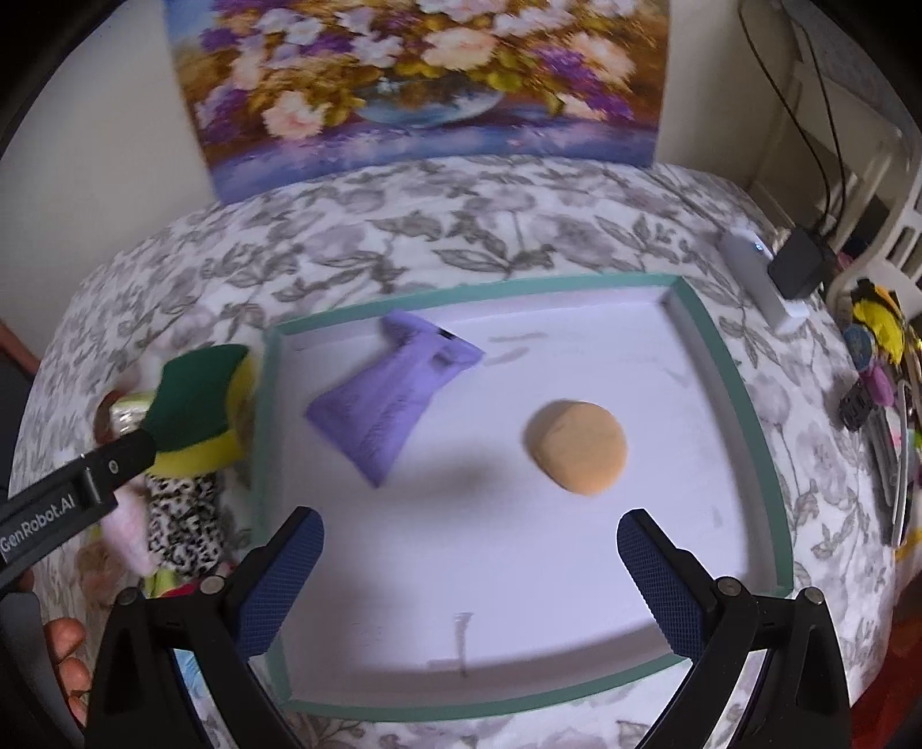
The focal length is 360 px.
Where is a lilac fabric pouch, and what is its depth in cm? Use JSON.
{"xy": [373, 412], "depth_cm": 18.5}
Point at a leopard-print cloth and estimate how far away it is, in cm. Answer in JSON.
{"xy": [184, 529], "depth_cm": 14.7}
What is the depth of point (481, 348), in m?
0.226
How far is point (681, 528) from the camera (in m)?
0.171
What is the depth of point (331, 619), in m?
0.160
